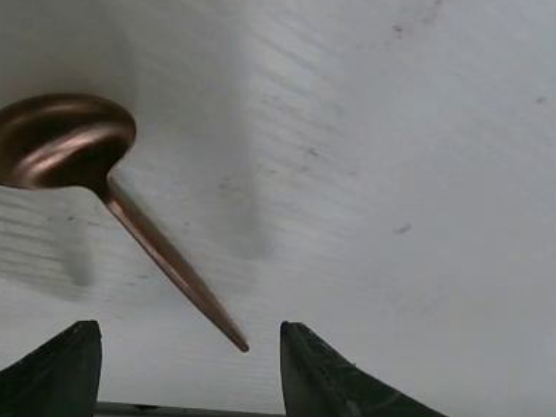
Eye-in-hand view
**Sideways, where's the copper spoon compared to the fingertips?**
Left: 2.1 cm.

